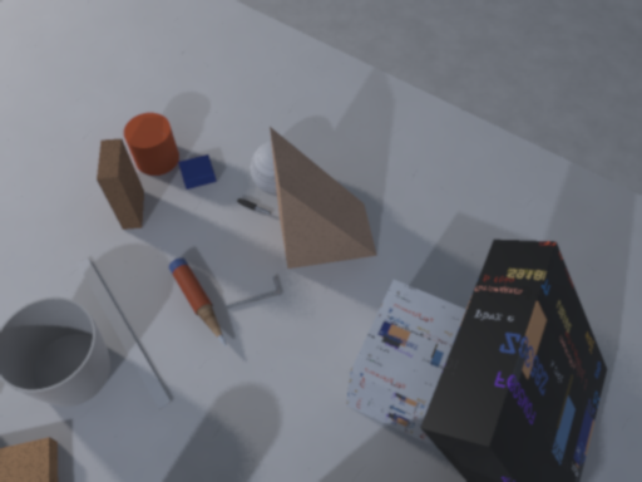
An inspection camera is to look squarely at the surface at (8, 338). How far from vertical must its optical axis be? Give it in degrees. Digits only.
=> 86
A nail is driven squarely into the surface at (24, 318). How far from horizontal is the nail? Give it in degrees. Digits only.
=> 4
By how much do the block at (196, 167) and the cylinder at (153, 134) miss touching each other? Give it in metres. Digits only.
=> 0.008
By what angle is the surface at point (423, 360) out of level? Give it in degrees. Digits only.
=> 0
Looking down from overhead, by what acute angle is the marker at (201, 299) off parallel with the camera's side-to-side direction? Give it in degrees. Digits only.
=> 57
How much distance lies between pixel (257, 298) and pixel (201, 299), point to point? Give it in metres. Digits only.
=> 0.053
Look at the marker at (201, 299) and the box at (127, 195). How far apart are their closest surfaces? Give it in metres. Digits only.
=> 0.061
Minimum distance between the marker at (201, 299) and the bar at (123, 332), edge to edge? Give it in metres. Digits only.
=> 0.058
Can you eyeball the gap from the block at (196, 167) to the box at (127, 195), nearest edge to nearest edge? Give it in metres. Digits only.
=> 0.042
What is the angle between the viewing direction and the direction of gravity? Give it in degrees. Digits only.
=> 31
